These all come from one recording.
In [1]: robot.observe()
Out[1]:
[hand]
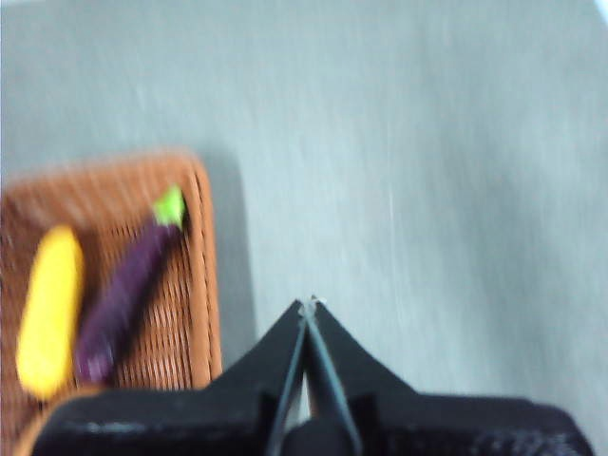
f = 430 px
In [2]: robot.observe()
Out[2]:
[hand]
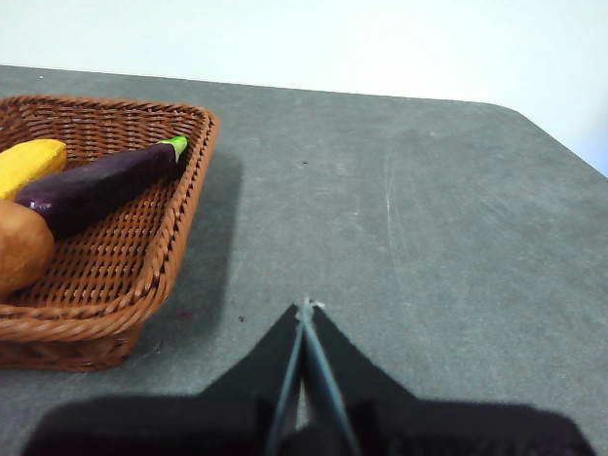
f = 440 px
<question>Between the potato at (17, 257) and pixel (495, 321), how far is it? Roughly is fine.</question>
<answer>30 centimeters</answer>
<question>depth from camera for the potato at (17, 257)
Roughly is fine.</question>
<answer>24 centimeters</answer>
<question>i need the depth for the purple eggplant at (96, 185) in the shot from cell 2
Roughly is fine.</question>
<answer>31 centimeters</answer>
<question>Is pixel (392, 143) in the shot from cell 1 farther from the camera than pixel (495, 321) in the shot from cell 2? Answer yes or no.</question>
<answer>yes</answer>
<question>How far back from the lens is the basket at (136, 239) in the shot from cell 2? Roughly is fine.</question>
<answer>33 centimeters</answer>
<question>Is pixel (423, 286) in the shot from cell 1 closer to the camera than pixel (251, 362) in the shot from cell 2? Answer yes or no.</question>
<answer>no</answer>
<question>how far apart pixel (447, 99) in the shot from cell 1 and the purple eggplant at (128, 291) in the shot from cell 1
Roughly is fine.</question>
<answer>37 centimeters</answer>
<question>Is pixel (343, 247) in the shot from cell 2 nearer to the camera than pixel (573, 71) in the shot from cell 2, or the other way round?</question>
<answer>pixel (343, 247) in the shot from cell 2</answer>
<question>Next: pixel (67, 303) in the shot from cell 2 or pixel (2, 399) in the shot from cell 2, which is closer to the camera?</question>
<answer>pixel (2, 399) in the shot from cell 2</answer>
